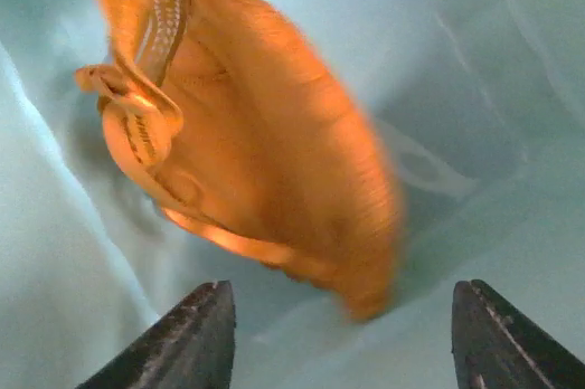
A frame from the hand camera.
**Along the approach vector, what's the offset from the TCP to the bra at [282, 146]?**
around 75 mm

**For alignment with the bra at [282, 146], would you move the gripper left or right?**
left

